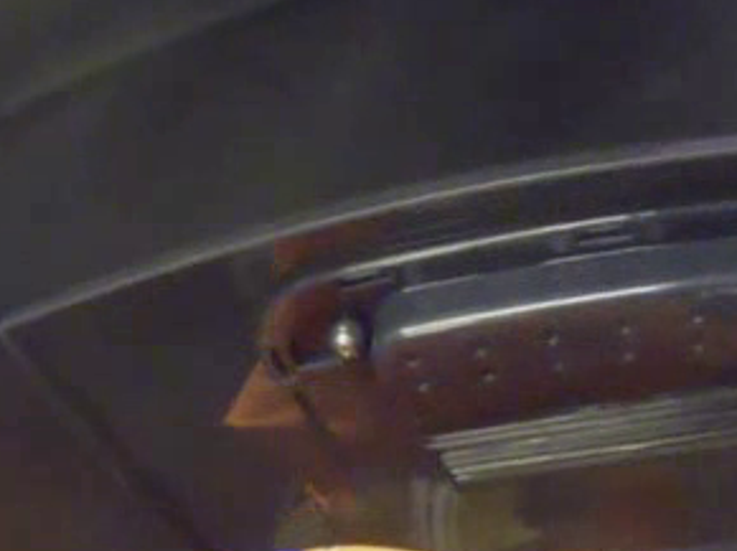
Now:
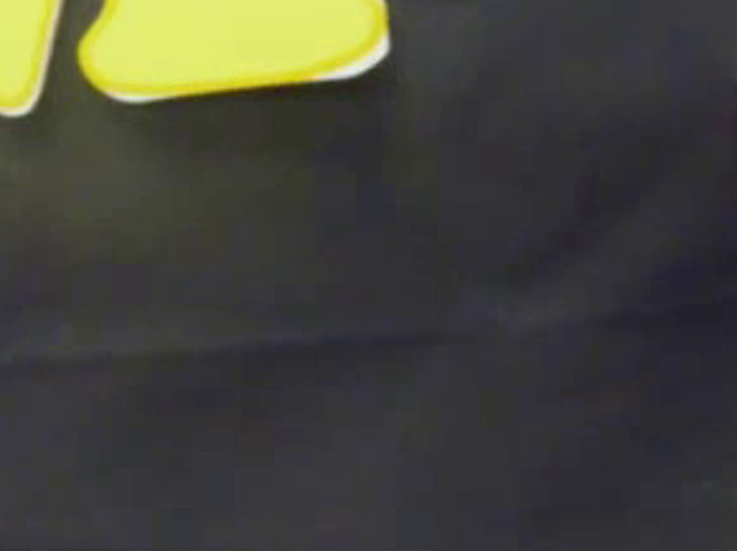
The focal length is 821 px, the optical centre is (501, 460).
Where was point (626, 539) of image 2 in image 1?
[587, 121]
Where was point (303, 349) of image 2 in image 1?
[252, 13]
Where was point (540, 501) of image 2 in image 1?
[496, 98]
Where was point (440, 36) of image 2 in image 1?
out of view
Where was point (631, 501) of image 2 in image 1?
[578, 82]
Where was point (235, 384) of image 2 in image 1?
[203, 61]
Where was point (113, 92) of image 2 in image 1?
out of view
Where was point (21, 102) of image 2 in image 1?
out of view
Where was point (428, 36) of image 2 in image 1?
out of view
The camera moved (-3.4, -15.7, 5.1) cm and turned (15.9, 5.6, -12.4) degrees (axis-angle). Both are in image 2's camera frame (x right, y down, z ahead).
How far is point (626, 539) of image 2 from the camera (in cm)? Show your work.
In image 1: (587, 121)
Lens distortion: too large to triangulate
Depth by eye ≈ 50.6 cm
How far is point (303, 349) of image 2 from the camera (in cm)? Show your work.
In image 1: (252, 13)
Lens distortion: too large to triangulate
Depth by eye ≈ 43.3 cm
